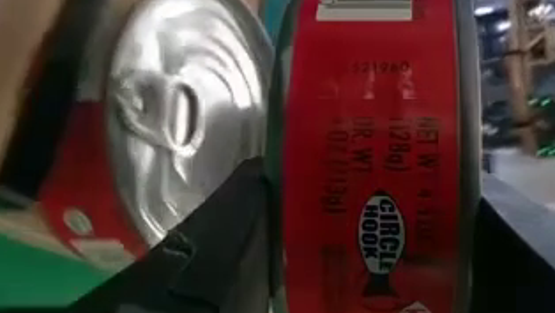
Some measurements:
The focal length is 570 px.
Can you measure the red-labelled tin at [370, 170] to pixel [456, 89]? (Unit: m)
0.018
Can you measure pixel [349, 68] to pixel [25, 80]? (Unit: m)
0.098
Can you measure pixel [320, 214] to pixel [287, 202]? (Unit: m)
0.006
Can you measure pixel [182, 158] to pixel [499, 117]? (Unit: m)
3.902
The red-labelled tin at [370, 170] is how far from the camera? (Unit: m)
0.088
